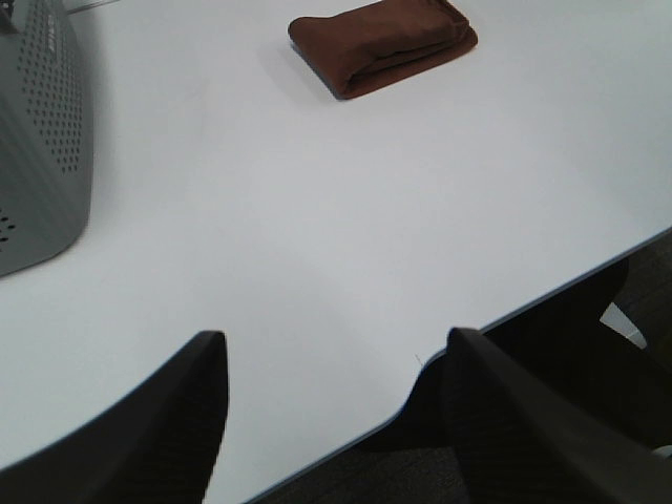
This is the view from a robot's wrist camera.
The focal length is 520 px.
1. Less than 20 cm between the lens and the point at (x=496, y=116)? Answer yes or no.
no
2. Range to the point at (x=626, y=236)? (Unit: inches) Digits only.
17.7
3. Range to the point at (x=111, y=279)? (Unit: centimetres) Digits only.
43.0
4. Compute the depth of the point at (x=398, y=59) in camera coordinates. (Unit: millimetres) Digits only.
557
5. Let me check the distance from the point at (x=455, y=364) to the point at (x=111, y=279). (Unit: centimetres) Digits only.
38.2
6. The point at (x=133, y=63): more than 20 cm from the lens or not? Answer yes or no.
yes
